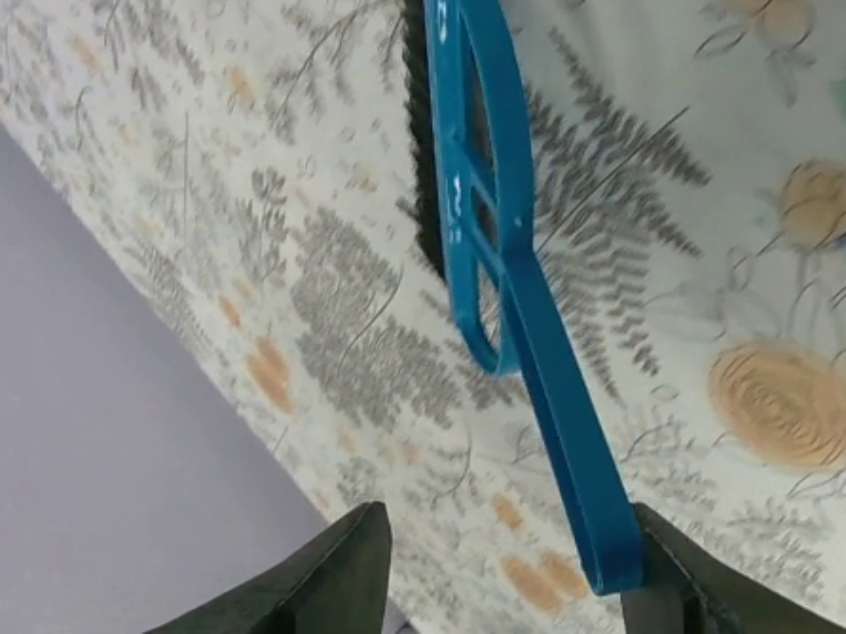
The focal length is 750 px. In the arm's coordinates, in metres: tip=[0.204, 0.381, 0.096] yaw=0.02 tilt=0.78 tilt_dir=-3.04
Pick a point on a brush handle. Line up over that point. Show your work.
Brush handle: pixel (547, 395)
Spot straight below the gripper: (725, 320)
Offset right in the picture ≈ -0.004 m
Offset up in the picture ≈ 0.024 m, ignoring height (the point only appears below the landing spot because of the viewpoint)
Picture right, in the arm's axes = (cos(yaw), sin(yaw)) = (cos(0.02), sin(0.02)) = (1.000, 0.020)
Picture up, in the arm's axes = (-sin(yaw), cos(yaw)) = (-0.020, 1.000)
Move = offset right × picture right + offset up × picture up = -0.004 × (1.000, 0.020) + 0.024 × (-0.020, 1.000) = (-0.004, 0.024) m
Goal = tip + move = (0.204, 0.381) + (-0.004, 0.024) = (0.200, 0.405) m
Distance to move = √((-0.004)² + 0.024²) = 0.024 m
Lined up before the move (within 0.02 m)? 0.024 ≥ 0.02, so no
